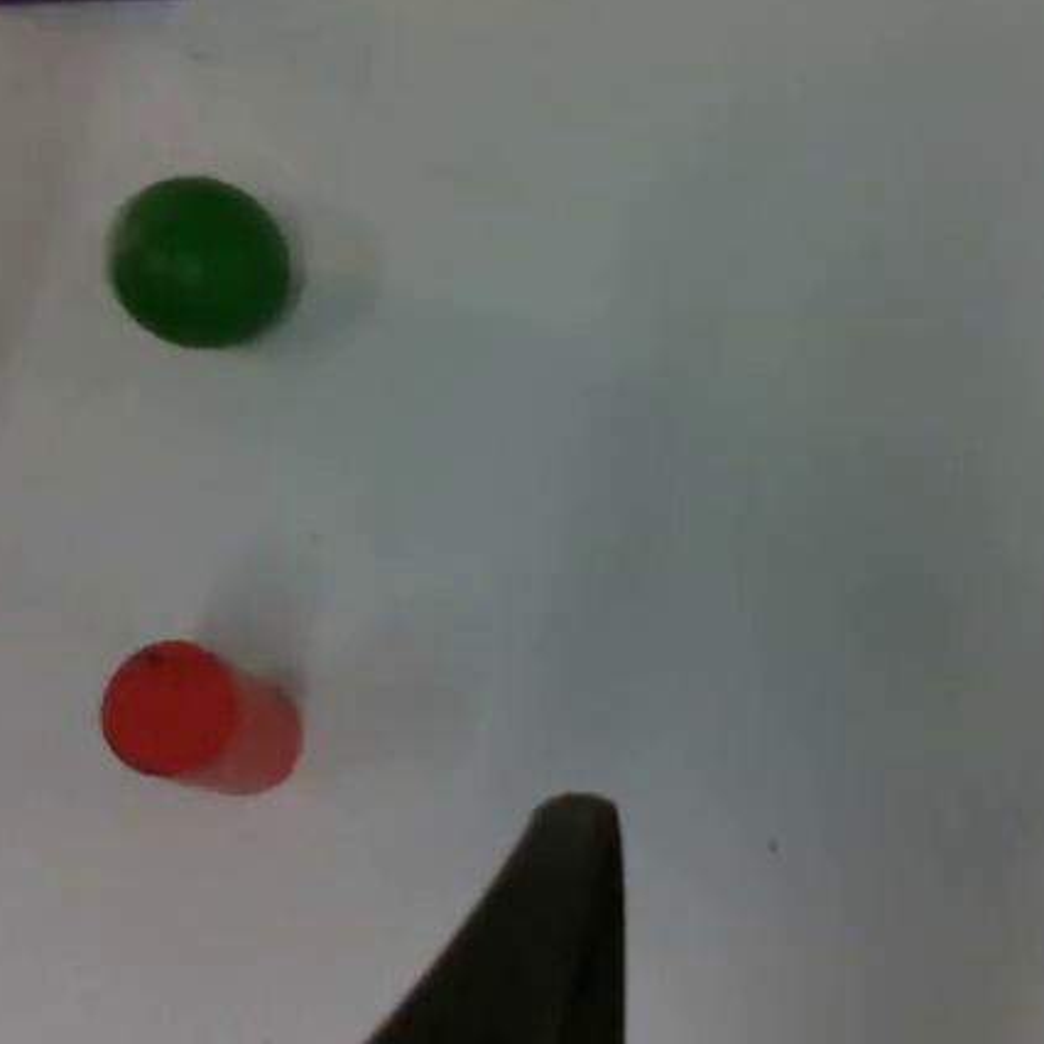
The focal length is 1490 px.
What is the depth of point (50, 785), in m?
0.373
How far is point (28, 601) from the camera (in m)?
0.385
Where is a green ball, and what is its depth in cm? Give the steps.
Position in the image: (202, 258)
Edge pixels: (203, 177), (203, 346)
Apparent span = 346 - 177 = 169 px
Real span ≈ 4.3 cm
Depth = focal length · real span / apparent span = 1490 · 4.3 / 169 = 37.9 cm
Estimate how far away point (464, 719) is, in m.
0.381
